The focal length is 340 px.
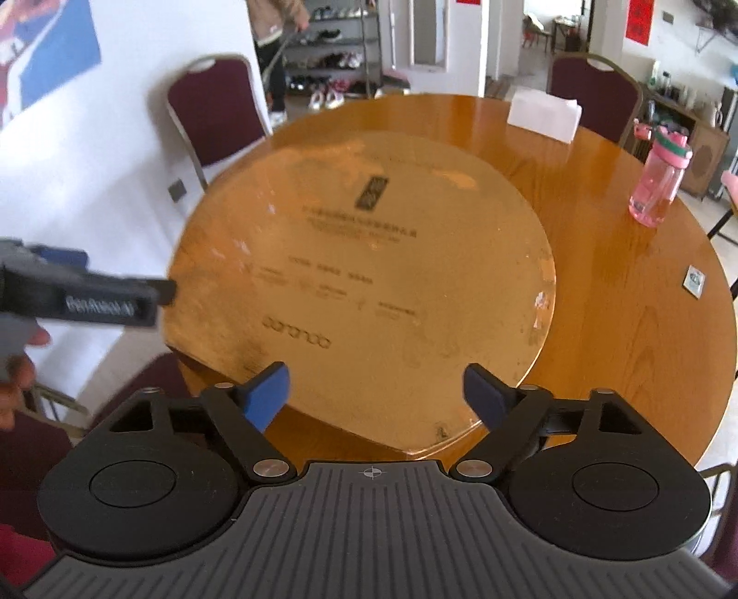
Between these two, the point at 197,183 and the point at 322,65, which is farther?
the point at 322,65

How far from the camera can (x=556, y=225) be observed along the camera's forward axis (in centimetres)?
46.1

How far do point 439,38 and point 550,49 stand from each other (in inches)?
88.04

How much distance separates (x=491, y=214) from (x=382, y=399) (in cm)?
19.2

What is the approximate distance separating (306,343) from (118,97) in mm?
1412

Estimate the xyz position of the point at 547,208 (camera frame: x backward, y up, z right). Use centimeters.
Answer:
(-48.7, 13.3, 26.9)

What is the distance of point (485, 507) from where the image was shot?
4.7 centimetres

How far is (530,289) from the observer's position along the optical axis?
259 millimetres

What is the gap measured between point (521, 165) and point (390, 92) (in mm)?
2772

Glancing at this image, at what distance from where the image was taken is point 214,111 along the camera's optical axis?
115.4cm

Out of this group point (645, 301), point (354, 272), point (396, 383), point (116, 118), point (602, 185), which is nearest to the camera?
point (396, 383)

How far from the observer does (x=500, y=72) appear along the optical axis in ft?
10.68

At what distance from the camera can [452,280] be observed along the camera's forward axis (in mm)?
268

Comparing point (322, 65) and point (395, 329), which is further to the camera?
point (322, 65)

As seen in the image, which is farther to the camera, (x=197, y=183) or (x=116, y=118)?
(x=197, y=183)

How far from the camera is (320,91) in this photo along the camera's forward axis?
2.83 m

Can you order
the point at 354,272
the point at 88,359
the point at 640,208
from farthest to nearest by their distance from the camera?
1. the point at 88,359
2. the point at 640,208
3. the point at 354,272

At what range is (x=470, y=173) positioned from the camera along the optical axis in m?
0.33

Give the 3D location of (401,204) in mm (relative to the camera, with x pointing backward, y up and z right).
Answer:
(-311, 81, 23)

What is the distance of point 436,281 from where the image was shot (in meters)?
0.27

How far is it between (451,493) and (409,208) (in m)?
0.28

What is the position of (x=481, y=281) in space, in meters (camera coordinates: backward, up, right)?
(-0.266, 0.009, 0.083)

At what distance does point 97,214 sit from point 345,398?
140.2 cm
